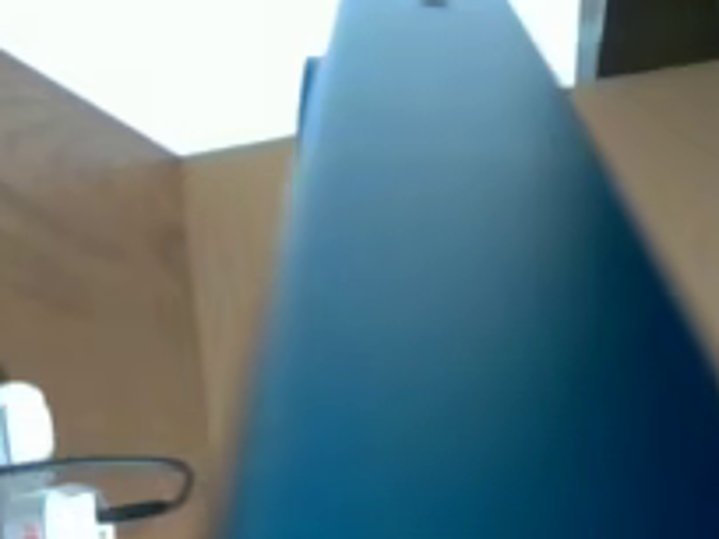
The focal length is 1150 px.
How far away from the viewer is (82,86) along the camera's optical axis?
2.670 ft

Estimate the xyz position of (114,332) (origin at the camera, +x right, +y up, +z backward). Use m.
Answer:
(-0.176, -0.047, -0.830)

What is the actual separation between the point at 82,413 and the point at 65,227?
12.6cm

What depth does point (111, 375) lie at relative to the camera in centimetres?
80.9

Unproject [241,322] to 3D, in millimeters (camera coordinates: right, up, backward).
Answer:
(-105, -49, -1028)

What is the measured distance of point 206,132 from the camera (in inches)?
39.01

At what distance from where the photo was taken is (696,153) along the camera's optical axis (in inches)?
37.08

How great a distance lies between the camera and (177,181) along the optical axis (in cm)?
104.4

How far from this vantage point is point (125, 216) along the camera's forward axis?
2.935 ft

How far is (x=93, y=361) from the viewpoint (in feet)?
2.571

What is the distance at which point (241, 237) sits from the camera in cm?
103.6

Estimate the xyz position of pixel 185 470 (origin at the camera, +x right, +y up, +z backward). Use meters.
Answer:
(-0.139, -0.162, -0.913)

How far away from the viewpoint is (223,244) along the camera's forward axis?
1037 mm
